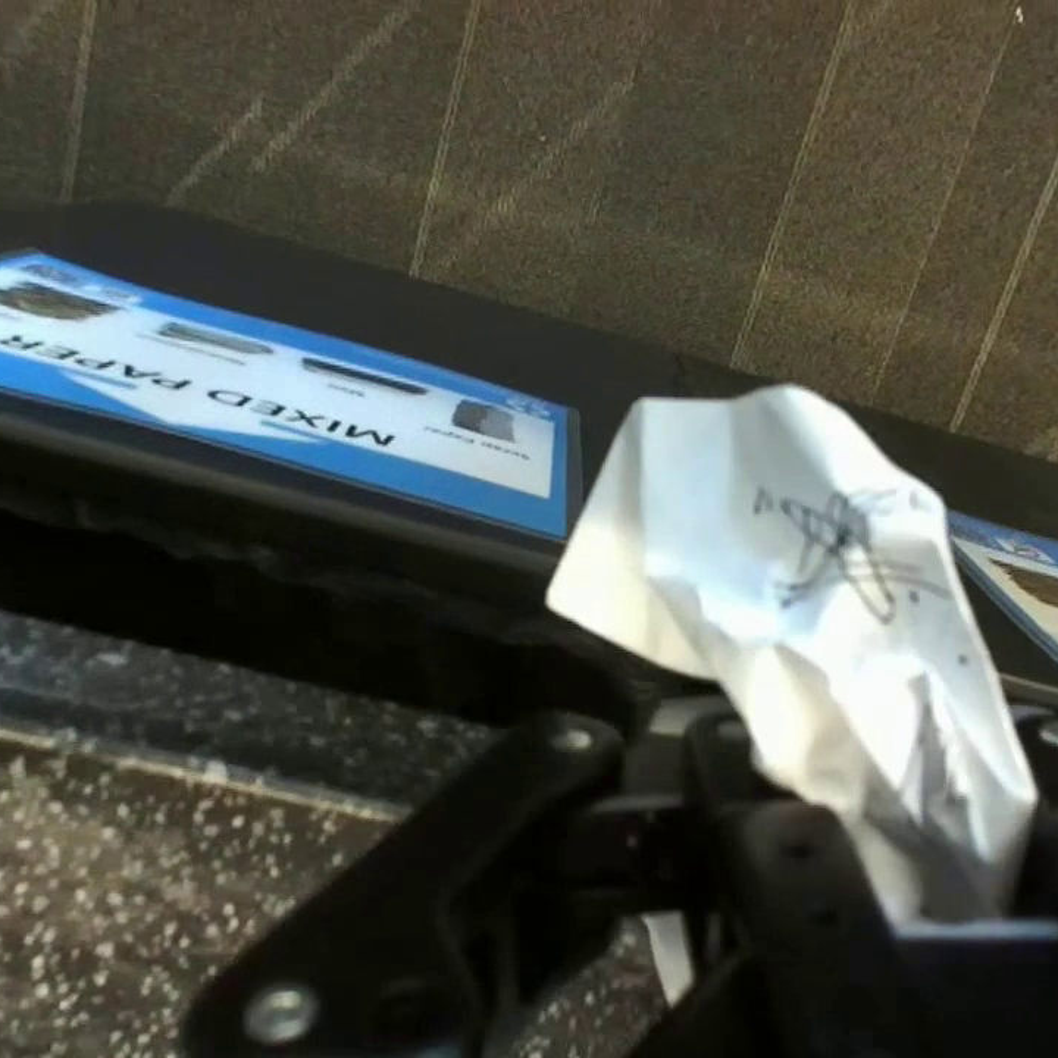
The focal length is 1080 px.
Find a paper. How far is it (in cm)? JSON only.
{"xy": [754, 567], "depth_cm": 14.1}
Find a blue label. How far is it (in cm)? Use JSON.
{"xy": [22, 325], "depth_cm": 42.5}
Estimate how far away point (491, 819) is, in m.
0.108
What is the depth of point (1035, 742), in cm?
12.7
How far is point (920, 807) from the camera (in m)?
0.120
